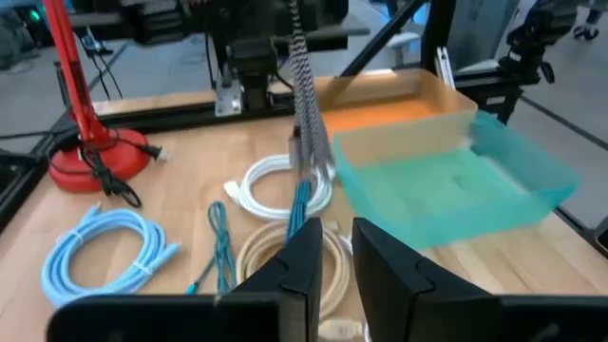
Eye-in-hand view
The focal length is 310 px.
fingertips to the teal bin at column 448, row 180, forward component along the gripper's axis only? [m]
0.330 metres
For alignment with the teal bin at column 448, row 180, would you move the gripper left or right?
Right
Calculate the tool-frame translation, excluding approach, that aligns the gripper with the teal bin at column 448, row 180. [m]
0.200 metres right; 0.109 metres down
